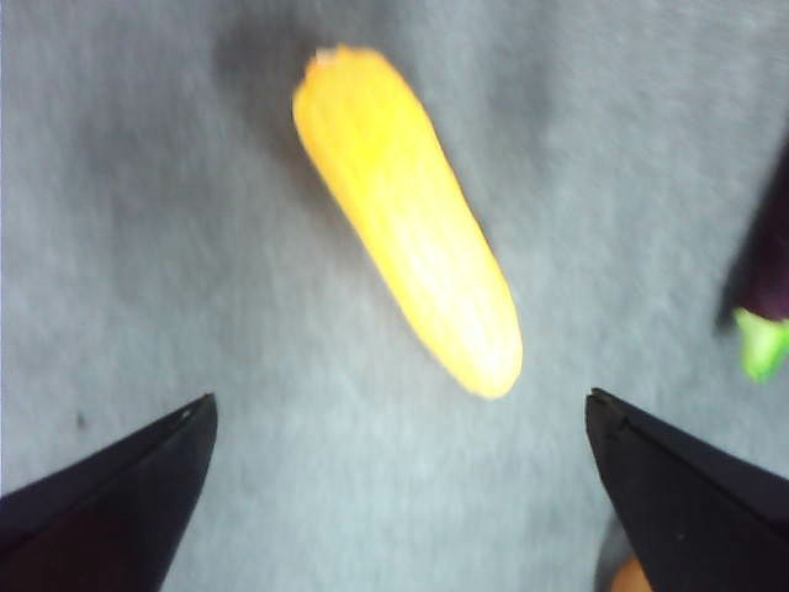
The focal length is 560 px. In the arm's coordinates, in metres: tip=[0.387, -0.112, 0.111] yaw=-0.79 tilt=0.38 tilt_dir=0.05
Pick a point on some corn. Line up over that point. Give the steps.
Corn: pixel (407, 215)
Where the gripper would land: (343, 344)
Offset right in the picture ≈ 0.016 m
Offset up in the picture ≈ 0.049 m
Picture right, in the arm's axes = (cos(yaw), sin(yaw)) = (cos(-0.79), sin(-0.79)) = (0.704, -0.710)
Picture up, in the arm's axes = (-sin(yaw), cos(yaw)) = (0.710, 0.704)
Move = offset right × picture right + offset up × picture up = 0.016 × (0.704, -0.710) + 0.049 × (0.710, 0.704) = (0.046, 0.023) m
Goal = tip + move = (0.387, -0.112) + (0.046, 0.023) = (0.433, -0.089) m
Length of the move = √(0.046² + 0.023²) = 0.051 m
Lined up before moving (within 0.02 m)? 0.051 ≥ 0.02, so no
